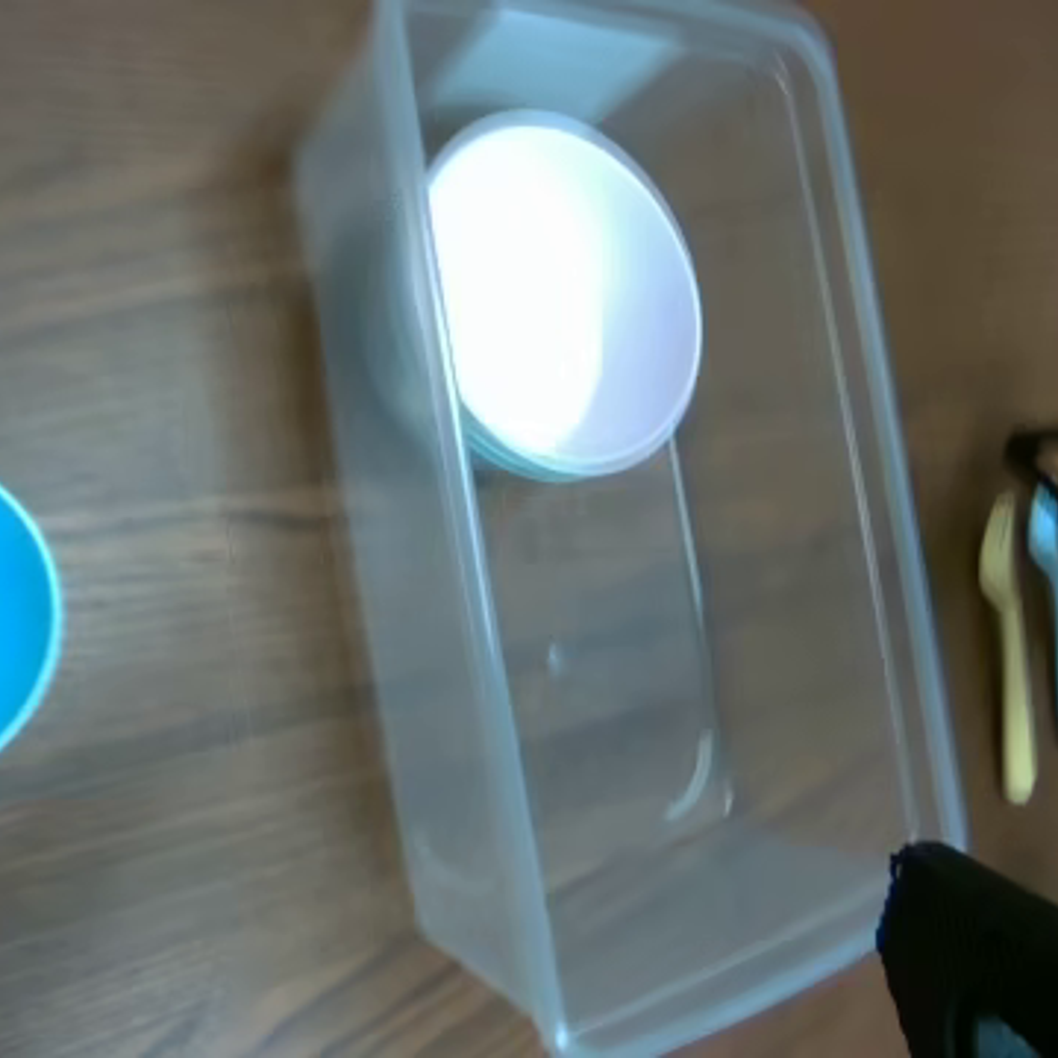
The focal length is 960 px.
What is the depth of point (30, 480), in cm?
29.5
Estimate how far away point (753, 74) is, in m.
0.35
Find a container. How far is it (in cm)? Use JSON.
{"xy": [659, 674], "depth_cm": 40.6}
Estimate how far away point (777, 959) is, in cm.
30.4
